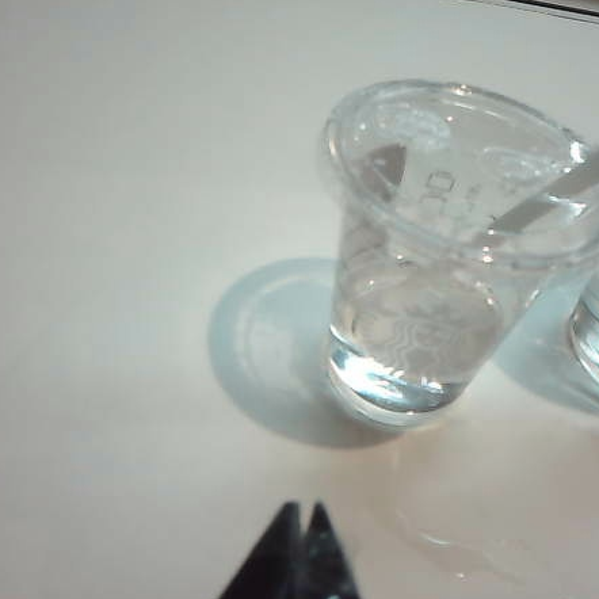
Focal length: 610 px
the cup located at <461, 254> left-right offset (meters; positive means right): 0.034
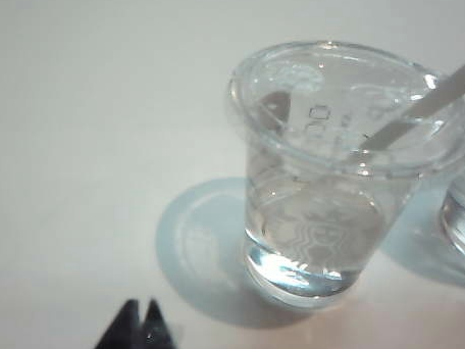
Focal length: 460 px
the straw located at <454, 85> left-right offset (meters; count right as positive): 0.105
